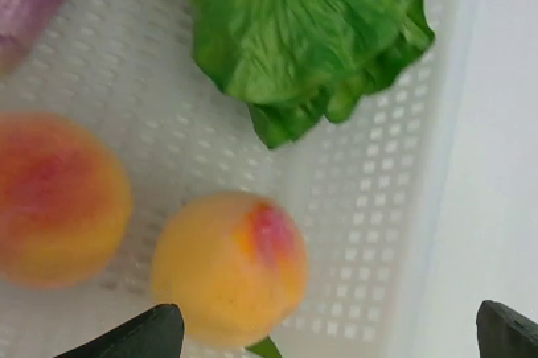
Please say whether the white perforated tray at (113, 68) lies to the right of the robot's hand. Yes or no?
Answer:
No.
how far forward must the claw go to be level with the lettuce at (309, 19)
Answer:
Ignoring sideways offset, the lettuce at (309, 19) is ahead of the fingertips along the approach axis by 15.0 cm.
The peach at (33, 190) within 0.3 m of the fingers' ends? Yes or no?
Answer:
Yes.
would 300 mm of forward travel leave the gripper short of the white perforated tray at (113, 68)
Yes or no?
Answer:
No.
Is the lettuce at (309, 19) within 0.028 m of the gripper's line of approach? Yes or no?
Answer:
Yes.
